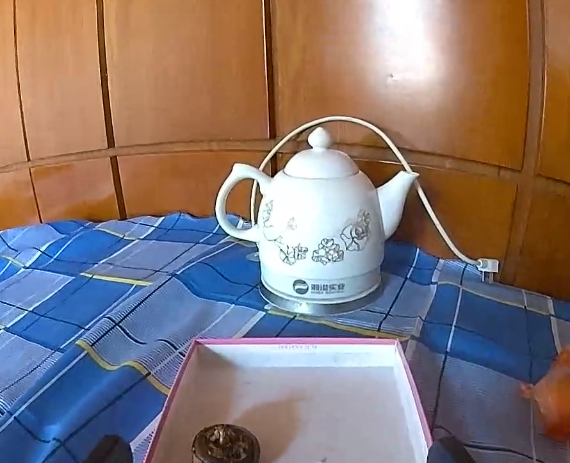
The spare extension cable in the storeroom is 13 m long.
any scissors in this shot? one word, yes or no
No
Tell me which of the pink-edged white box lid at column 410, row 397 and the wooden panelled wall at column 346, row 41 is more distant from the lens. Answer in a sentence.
It's the wooden panelled wall.
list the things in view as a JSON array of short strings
["kettle", "power cord", "checked cloth", "open shallow box", "dark round object", "orange object at right edge", "wood panelling", "gripper tips"]
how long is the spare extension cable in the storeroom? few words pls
13 m long
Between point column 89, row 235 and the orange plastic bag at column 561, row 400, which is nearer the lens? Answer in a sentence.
The orange plastic bag at column 561, row 400 is nearer.
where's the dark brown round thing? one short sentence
It's in the shallow box in front of the kettle.
